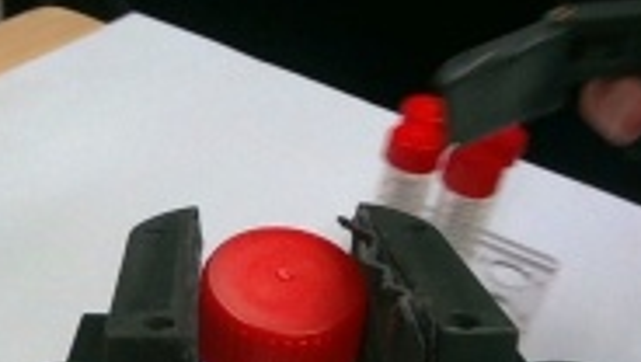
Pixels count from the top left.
What distance separates the spot at (130, 81) from the camera?
a) 545 mm
b) 284 mm
a) 545 mm
Order the spot at (562, 92) and the spot at (318, 88) by distance to the camera: which is closest?
a) the spot at (318, 88)
b) the spot at (562, 92)
b) the spot at (562, 92)
I want to know how far the spot at (381, 120) is from the camera.
a) 310 mm
b) 555 mm
b) 555 mm
For my depth test, please say which of the spot at (158, 78) and the spot at (343, 64) is the farther object.
a) the spot at (158, 78)
b) the spot at (343, 64)
b) the spot at (343, 64)
what is distance between the spot at (158, 78) and the spot at (249, 259)
a) 1072 mm
b) 490 mm
b) 490 mm
